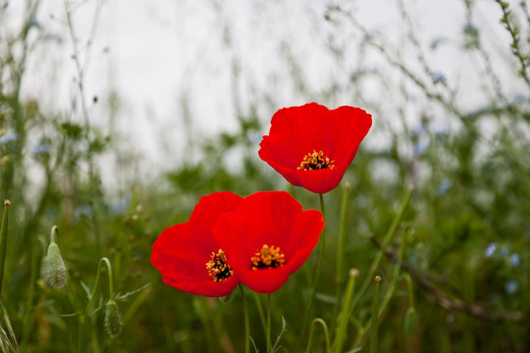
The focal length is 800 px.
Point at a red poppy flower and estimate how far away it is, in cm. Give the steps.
Location: (314, 144)
Edges: (262, 159), (371, 125)
Apparent span = sqrt((371 - 262)^2 + (159 - 125)^2) = 114 px
True span: about 6.9 cm
Distance from the camera = focal length * true span / apparent span = 800 * 6.9 / 114 = 48.4 cm
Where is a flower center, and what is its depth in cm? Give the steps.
Location: (315, 162)
Edges: (300, 163), (334, 160)
Apparent span = sqrt((334 - 300)^2 + (163 - 160)^2) = 34 px
True span: about 2.1 cm
Distance from the camera = focal length * true span / apparent span = 800 * 2.1 / 34 = 49.4 cm
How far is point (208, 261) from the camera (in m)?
0.47
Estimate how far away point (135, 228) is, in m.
0.62
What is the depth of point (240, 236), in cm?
43.2
